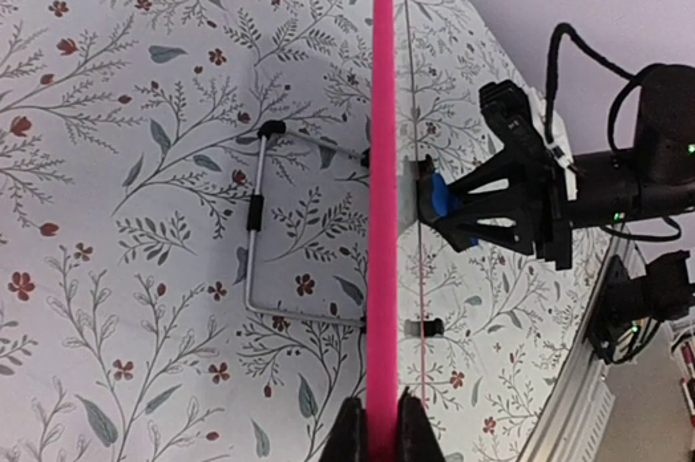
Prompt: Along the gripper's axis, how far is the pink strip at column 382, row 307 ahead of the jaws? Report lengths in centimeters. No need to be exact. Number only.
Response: 1

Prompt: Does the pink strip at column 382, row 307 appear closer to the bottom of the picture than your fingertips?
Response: no

